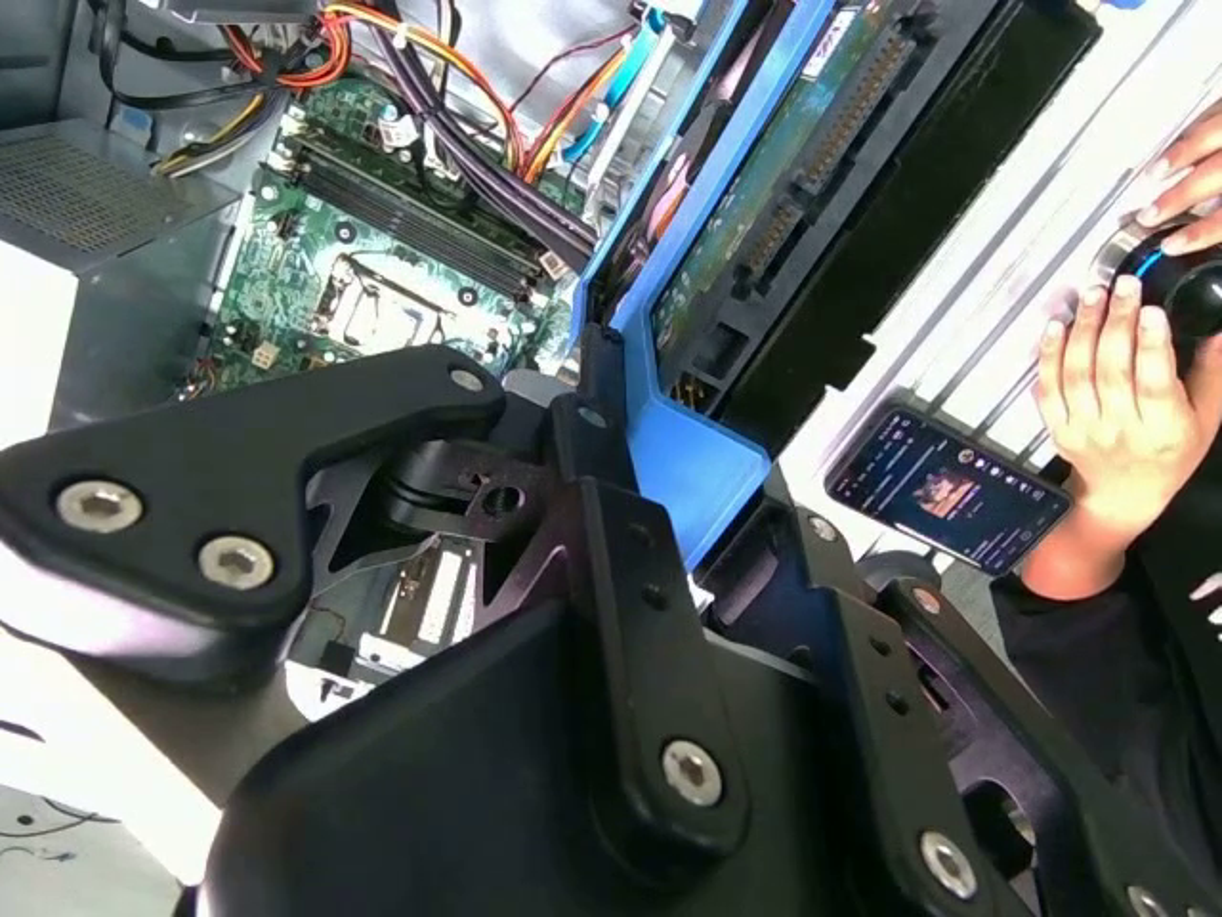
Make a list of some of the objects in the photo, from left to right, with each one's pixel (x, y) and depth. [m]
green computer motherboard: [350, 249]; 0.420 m
green computer motherboard: [802, 111]; 0.124 m
black smartphone: [909, 472]; 0.500 m

